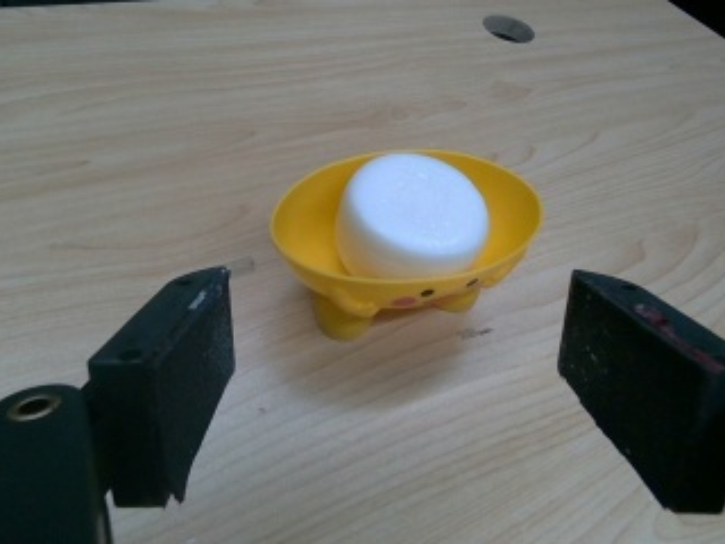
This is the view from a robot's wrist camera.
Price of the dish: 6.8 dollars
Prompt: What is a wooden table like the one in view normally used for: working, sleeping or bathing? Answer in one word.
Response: Working

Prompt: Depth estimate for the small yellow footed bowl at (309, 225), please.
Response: 22.1 centimeters

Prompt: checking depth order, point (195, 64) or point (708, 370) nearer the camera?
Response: Point (708, 370)

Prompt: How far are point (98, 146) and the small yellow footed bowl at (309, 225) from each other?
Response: 15.3 centimeters

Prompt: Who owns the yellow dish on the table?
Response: The photo doesn't show who owns it, so I can't tell.

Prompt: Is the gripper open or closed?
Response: The gripper is open.

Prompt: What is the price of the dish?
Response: The dish costs 6.8 dollars.

